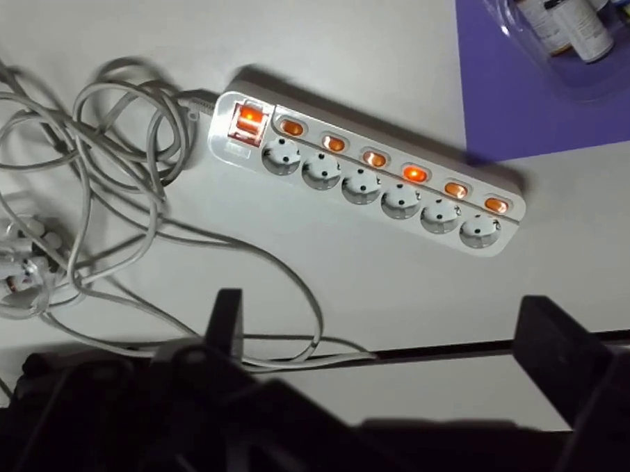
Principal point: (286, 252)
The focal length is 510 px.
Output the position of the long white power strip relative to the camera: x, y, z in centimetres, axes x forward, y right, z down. (50.1, 12.2, -6.3)
